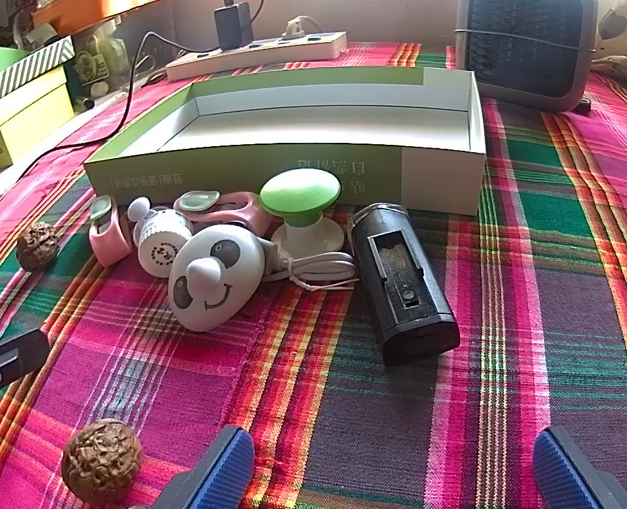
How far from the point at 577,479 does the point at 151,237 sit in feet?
0.578

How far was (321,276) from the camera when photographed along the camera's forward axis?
16.2cm

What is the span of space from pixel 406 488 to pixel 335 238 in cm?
11.0

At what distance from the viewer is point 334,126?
28.4 cm

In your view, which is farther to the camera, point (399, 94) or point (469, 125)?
point (399, 94)

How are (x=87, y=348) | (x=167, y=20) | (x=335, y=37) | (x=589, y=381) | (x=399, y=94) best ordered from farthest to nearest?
1. (x=167, y=20)
2. (x=335, y=37)
3. (x=399, y=94)
4. (x=87, y=348)
5. (x=589, y=381)

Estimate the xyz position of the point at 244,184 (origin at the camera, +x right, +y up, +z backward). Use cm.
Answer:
(-3.7, 3.7, -21.2)

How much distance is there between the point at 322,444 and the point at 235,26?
0.547 meters

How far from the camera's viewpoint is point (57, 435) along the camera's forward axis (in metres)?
0.127

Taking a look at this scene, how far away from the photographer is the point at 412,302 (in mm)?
125

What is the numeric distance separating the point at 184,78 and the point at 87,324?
0.470 m

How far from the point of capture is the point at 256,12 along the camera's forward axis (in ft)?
2.041

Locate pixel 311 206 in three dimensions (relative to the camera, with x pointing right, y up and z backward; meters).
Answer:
(-0.001, 0.019, -0.156)

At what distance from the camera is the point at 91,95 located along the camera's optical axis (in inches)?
24.00

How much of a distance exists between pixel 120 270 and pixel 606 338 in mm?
227

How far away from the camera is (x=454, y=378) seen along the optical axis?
0.122 metres

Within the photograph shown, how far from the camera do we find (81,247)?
0.737 ft

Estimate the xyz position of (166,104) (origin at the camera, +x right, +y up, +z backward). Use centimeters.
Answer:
(-12.4, 12.7, -30.7)

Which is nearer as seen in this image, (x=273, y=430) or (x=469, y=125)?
(x=273, y=430)

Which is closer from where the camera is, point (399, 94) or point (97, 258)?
point (97, 258)

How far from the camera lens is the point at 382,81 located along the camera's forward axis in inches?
11.42

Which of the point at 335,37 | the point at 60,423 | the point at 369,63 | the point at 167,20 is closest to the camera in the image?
the point at 60,423

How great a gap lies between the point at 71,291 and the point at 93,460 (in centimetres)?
12.7
